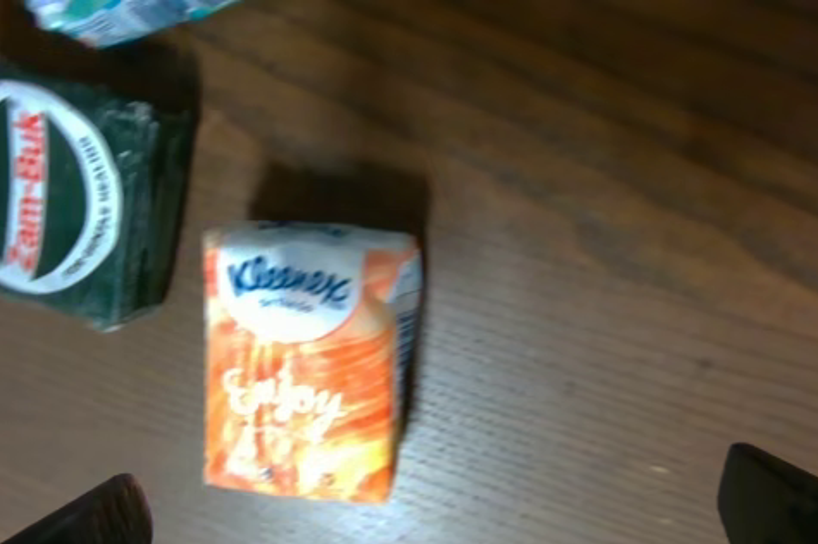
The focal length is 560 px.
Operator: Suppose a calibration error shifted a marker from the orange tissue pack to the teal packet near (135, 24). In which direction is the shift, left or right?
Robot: Left
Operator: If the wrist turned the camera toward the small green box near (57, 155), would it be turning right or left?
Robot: Left
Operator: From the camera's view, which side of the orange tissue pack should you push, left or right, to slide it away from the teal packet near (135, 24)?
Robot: Left
